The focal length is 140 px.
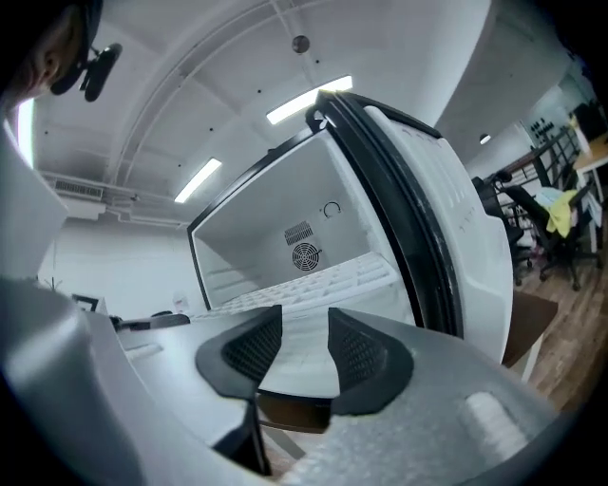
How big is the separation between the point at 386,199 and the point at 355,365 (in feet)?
0.440

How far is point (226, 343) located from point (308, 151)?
0.236 m

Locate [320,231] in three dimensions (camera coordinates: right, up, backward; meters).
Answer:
(0.045, 0.020, -0.385)

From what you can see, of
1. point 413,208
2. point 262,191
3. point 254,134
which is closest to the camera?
point 413,208

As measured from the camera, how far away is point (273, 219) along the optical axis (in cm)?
38.4

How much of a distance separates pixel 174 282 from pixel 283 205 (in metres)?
3.508

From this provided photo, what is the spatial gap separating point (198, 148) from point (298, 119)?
1853 millimetres

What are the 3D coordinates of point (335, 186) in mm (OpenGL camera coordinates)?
(74, 122, -320)

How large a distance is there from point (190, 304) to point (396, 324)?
373.9 centimetres

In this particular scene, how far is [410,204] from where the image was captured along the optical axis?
0.104 meters

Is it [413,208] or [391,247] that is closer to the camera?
[413,208]

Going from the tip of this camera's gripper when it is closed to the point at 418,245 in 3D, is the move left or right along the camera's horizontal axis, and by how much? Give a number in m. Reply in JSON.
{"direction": "right", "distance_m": 0.104}

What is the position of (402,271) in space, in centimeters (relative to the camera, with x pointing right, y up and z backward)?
(10.9, -3.7, -13.8)

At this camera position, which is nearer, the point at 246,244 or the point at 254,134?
the point at 246,244

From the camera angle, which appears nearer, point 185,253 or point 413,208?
point 413,208

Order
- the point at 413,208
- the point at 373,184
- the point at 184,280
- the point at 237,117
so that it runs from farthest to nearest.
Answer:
the point at 184,280, the point at 237,117, the point at 373,184, the point at 413,208

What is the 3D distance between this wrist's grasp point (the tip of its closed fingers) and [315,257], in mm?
283

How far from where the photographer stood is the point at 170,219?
2565 millimetres

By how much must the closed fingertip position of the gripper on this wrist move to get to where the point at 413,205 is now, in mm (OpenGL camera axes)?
(100, 81, 4)

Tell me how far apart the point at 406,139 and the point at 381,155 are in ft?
0.409

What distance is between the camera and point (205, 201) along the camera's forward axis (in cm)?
308.5

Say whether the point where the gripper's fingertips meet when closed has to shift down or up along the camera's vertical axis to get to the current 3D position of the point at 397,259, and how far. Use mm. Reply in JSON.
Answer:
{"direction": "up", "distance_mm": 30}

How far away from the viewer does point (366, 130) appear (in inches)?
4.53

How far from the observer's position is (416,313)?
128 mm

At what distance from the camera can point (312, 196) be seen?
0.340 m

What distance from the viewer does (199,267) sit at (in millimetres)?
288

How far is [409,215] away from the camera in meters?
0.105
